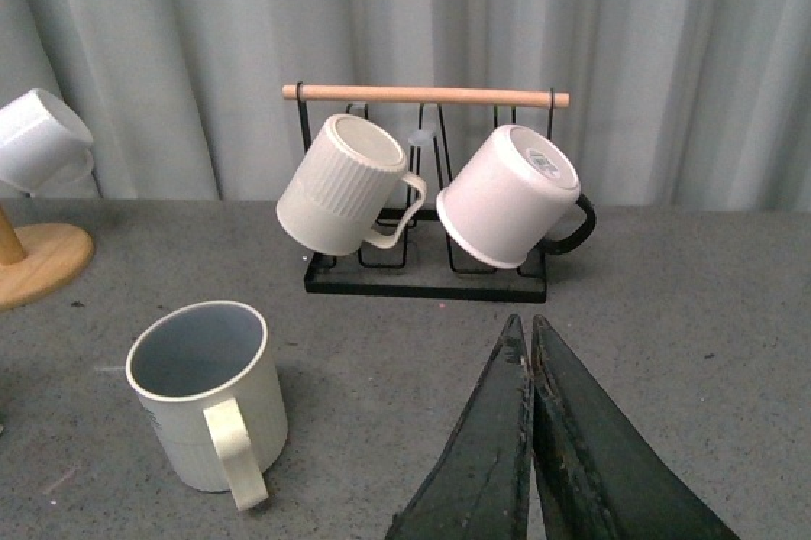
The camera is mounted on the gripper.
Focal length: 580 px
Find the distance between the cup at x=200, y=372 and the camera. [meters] 0.400 meters.
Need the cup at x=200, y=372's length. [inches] 4.8 inches.
